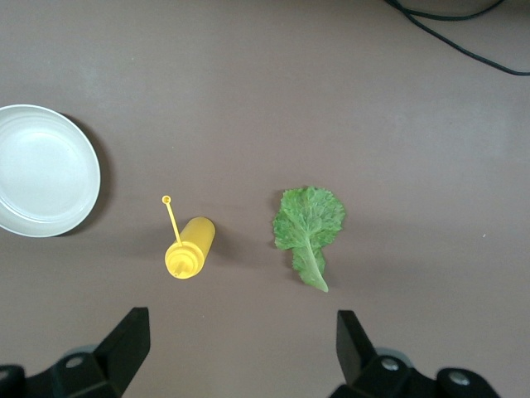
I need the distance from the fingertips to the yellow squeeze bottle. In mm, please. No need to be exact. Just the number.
232
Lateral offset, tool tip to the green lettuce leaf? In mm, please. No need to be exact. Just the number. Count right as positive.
81
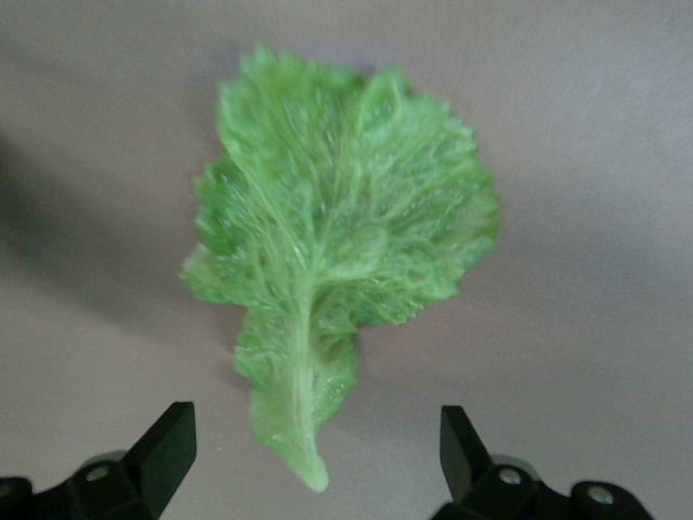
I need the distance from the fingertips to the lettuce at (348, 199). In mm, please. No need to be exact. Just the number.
84
